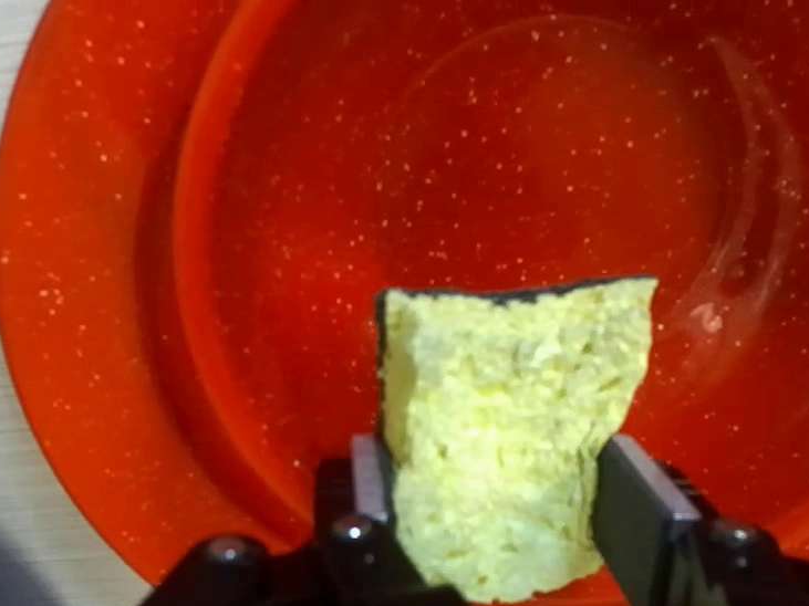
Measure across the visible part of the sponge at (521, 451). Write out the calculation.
Physical span ≈ 6.0 cm
Edges: (515, 293), (528, 597)
Span in the image = sqrt((528 - 515)^2 + (597 - 293)^2) = 304 px
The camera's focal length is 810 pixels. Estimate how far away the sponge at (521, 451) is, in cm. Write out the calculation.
Distance = focal length * physical span / span in the image = 810 * 6.0 / 304 = 16.0 cm
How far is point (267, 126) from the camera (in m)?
0.191
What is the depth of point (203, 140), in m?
0.178
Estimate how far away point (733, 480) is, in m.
0.207
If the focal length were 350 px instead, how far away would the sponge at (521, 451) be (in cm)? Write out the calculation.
Distance = focal length * physical span / span in the image = 350 * 6.0 / 304 = 6.9 cm
